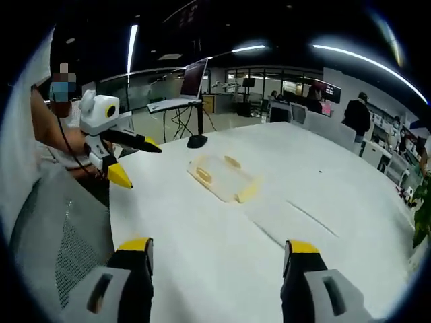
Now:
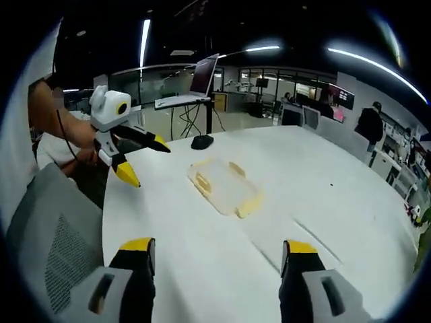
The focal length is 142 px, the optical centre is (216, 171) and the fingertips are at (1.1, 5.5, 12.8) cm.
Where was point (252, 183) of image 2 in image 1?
[248, 173]
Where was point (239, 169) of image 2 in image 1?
[234, 162]
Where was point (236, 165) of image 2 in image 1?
[231, 158]
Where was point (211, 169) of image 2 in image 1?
[209, 164]
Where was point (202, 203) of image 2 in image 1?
[203, 193]
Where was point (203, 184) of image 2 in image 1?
[204, 176]
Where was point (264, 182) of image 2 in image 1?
[259, 172]
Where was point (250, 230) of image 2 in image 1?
[251, 213]
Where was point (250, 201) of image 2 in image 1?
[247, 188]
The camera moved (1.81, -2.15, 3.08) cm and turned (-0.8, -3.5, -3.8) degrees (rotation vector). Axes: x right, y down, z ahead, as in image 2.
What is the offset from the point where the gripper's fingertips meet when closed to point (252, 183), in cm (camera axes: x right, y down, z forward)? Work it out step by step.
Same point in image 1: (248, 173)
Lens distortion: too large to triangulate
Depth ~ 34.1 cm
Right of the camera ~ 9.1 cm
Down from the camera ~ 2.9 cm
From the fingertips = (right, down, depth) - fingertips = (9.1, 2.9, 34.1) - (1.1, 5.5, 12.8) = (8.0, -2.6, 21.3) cm
If I closed now, would that point be between the fingertips? no
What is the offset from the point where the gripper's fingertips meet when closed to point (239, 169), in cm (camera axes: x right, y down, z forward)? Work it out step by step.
Same point in image 1: (234, 162)
Lens distortion: small
Without the rotation = (234, 162) rotated by (0.8, 3.5, 3.8) degrees = (244, 161)
Disparity in y = 161 - 169 = -8 px, too small to triangulate
Depth ~ 34.0 cm
Right of the camera = (x - centre x) * depth / focal length = (239 - 216) * 34.0 / 142 = 5.5 cm
Down from the camera = (y - centre y) * depth / focal length = (169 - 171) * 34.0 / 142 = -0.5 cm
From the fingertips = (right, down, depth) - fingertips = (5.5, -0.5, 34.0) - (1.1, 5.5, 12.8) = (4.4, -6.0, 21.2) cm
If I closed now, would that point be between the fingertips? no
